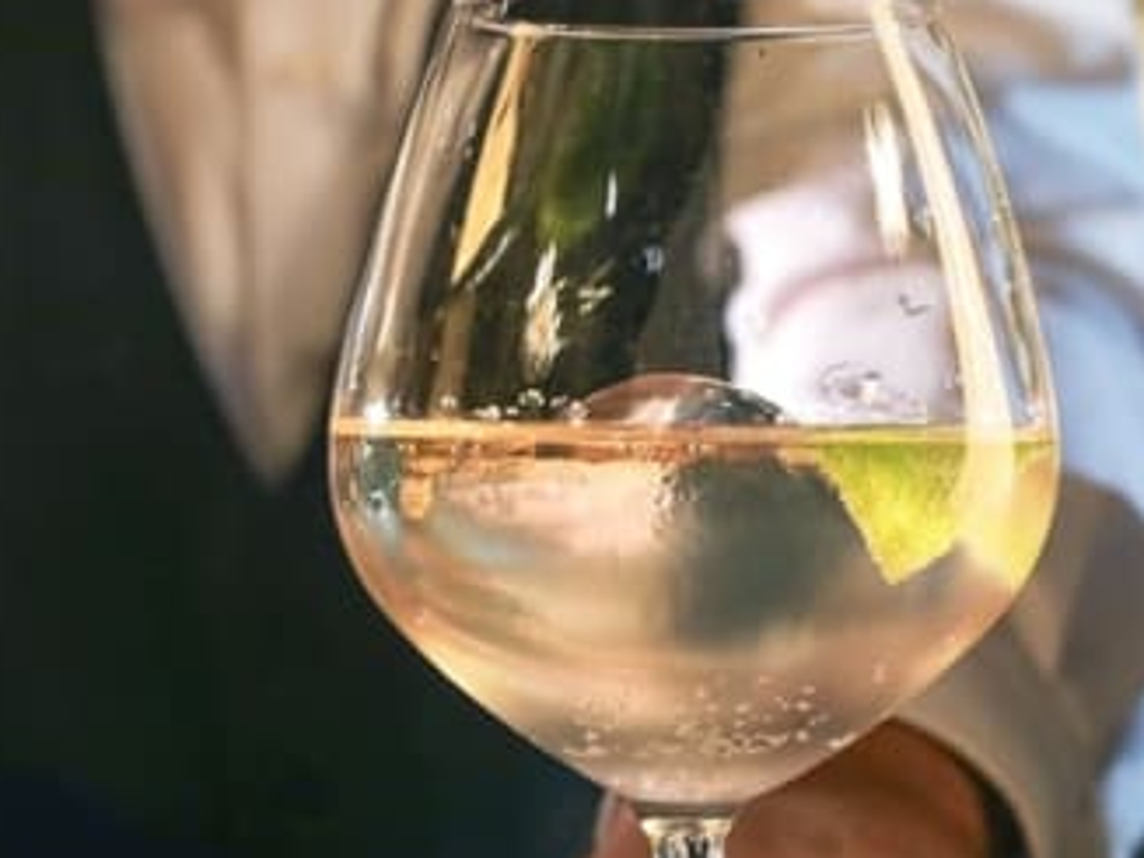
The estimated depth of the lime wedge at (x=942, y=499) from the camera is 96 cm.
